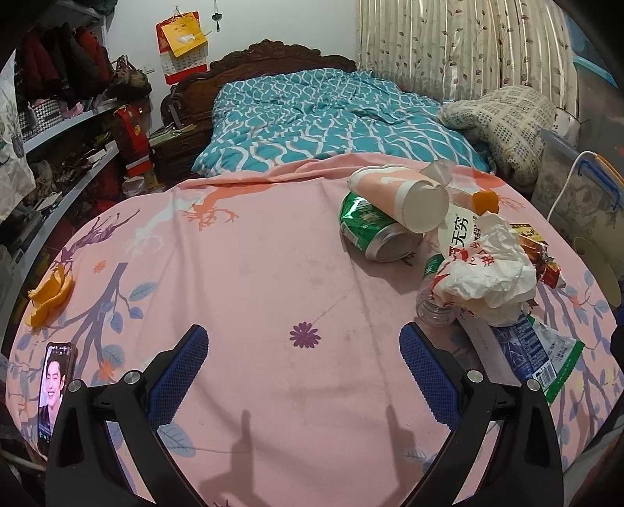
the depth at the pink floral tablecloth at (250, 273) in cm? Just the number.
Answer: 26.3
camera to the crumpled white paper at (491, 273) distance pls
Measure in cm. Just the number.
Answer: 11.6
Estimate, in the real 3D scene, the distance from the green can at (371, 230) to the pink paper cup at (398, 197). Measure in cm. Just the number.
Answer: 5.5
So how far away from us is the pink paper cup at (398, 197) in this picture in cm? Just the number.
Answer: 18.6
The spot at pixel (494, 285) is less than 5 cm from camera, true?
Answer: no
